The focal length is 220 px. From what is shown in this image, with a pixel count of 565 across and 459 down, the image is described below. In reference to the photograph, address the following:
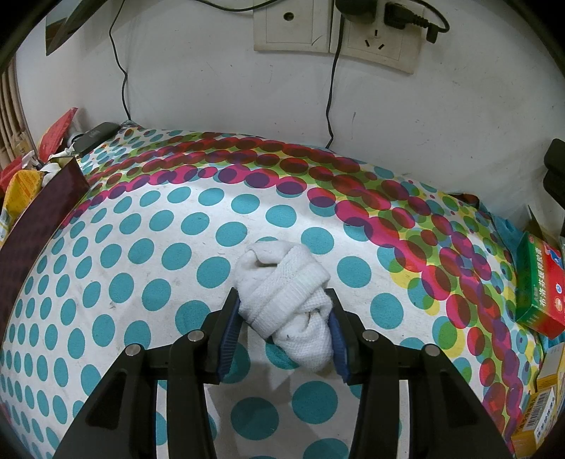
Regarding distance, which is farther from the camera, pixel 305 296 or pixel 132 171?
pixel 132 171

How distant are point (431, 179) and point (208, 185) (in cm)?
24.7

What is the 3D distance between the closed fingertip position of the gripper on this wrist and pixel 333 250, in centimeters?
4.9

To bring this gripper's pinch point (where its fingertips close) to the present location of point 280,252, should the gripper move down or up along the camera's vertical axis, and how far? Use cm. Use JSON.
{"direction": "up", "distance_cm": 3.0}

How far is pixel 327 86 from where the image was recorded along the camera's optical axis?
0.181 metres

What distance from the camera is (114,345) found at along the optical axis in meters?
0.098

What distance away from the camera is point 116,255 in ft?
0.466

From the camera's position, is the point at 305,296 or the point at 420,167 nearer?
the point at 305,296

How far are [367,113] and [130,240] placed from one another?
0.257m

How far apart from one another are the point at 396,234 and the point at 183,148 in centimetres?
26.4

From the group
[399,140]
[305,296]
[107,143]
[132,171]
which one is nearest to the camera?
[305,296]

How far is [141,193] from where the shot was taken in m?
0.190

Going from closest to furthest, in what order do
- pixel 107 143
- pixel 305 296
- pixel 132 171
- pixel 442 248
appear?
pixel 305 296 < pixel 442 248 < pixel 132 171 < pixel 107 143

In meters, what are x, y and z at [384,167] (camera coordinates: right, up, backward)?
(0.119, 0.084, -0.222)

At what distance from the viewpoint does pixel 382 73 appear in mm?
147

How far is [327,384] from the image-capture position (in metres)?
0.094

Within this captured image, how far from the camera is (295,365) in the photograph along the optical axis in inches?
3.97

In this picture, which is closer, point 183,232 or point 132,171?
point 183,232

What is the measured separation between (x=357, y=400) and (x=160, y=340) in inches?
4.61

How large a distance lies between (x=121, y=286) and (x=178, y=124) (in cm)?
27.8

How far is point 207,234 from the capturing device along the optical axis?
157mm

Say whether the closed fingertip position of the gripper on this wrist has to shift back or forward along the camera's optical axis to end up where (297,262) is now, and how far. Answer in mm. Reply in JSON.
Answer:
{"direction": "back", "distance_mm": 28}

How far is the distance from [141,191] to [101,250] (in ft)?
0.254

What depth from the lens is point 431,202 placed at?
0.186m

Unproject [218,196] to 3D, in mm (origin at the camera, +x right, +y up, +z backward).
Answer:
(-56, 39, -183)

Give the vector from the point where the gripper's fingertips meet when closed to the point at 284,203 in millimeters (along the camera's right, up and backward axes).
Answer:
(1, 66, -48)

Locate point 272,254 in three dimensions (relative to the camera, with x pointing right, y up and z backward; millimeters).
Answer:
(-5, -7, -106)
